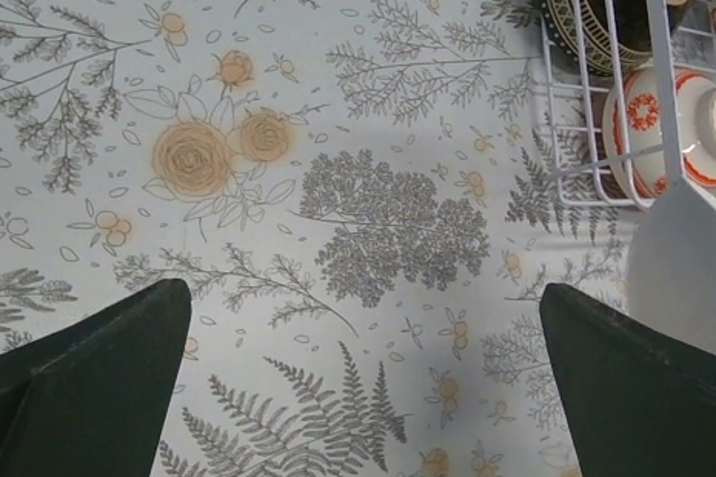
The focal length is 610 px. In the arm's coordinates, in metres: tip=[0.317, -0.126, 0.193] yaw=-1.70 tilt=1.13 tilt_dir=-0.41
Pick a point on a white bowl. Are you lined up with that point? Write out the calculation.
White bowl: pixel (709, 282)
Where the gripper would land if it went straight down: (190, 312)
Error right in the picture ≈ 0.123 m
Error up in the picture ≈ 0.008 m
Picture right, in the arm's axes = (cos(yaw), sin(yaw)) = (cos(-1.70), sin(-1.70)) = (-0.129, -0.992)
Picture up, in the arm's axes = (-sin(yaw), cos(yaw)) = (0.992, -0.129)
Move = error right × picture right + error up × picture up = 0.123 × (-0.129, -0.992) + 0.008 × (0.992, -0.129) = (-0.008, -0.123) m
Target = tip + move = (0.317, -0.126) + (-0.008, -0.123) = (0.309, -0.249) m
Distance to move = √((-0.008)² + (-0.123)²) = 0.123 m
Lined up (within 0.02 m)? 0.123 ≥ 0.02, so no
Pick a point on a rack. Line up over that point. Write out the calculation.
Rack: pixel (564, 110)
Where the gripper would land if it went straight down: (190, 312)
Error right in the picture ≈ 0.256 m
Error up in the picture ≈ 0.150 m
Picture right, in the arm's axes = (cos(yaw), sin(yaw)) = (cos(-1.70), sin(-1.70)) = (-0.129, -0.992)
Picture up, in the arm's axes = (-sin(yaw), cos(yaw)) = (0.992, -0.129)
Move = error right × picture right + error up × picture up = 0.256 × (-0.129, -0.992) + 0.150 × (0.992, -0.129) = (0.116, -0.273) m
Target = tip + move = (0.317, -0.126) + (0.116, -0.273) = (0.433, -0.399) m
Distance to move = √(0.116² + (-0.273)²) = 0.297 m
Lined up before the move (within 0.02 m)? 0.297 ≥ 0.02, so no
